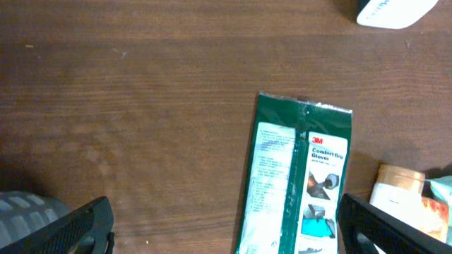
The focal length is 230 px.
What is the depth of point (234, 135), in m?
0.321
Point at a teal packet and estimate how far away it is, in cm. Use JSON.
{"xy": [301, 132], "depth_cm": 31.7}
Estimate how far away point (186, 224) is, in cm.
29.9
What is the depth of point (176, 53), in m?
0.331
